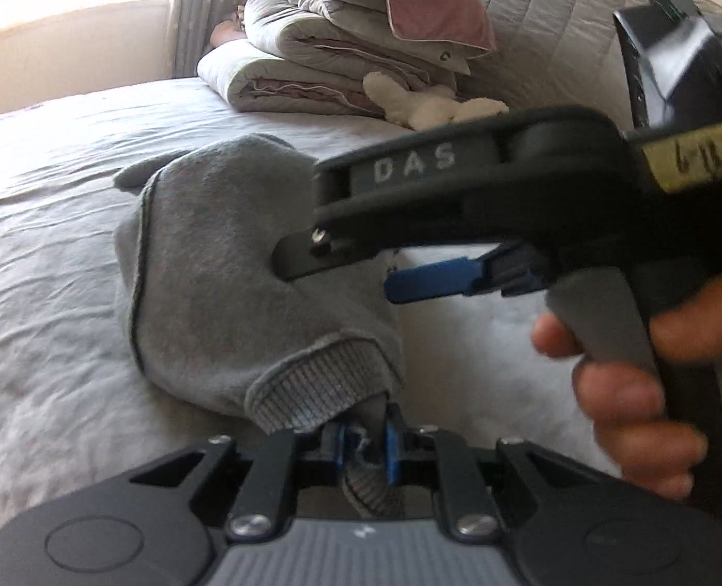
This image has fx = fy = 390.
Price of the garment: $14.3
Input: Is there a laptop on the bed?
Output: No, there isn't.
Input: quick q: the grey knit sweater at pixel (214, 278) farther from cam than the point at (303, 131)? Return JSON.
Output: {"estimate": false}
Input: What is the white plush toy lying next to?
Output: The stack of folded bedding.
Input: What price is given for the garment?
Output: $14.3
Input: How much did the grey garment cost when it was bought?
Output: The photo can't show that.
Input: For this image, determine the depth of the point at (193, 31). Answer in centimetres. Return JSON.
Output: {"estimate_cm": 167.7}
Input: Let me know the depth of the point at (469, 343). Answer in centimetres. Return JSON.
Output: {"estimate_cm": 24.6}
